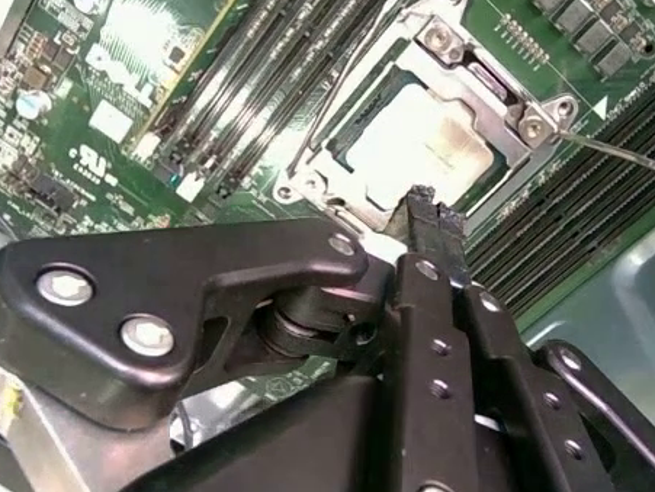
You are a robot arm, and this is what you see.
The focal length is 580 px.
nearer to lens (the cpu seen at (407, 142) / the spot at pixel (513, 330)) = the spot at pixel (513, 330)
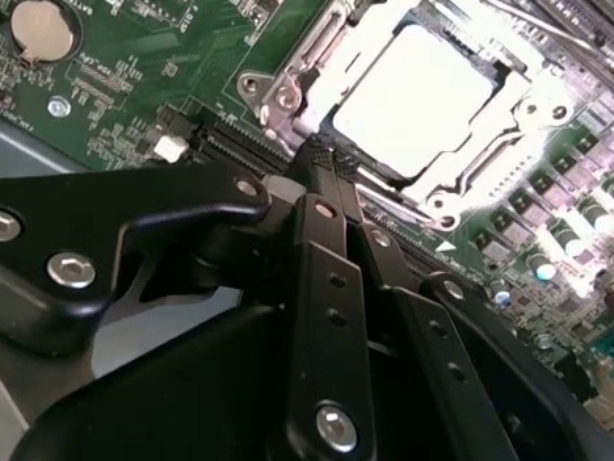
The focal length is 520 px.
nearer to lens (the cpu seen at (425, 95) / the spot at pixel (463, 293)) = the spot at pixel (463, 293)
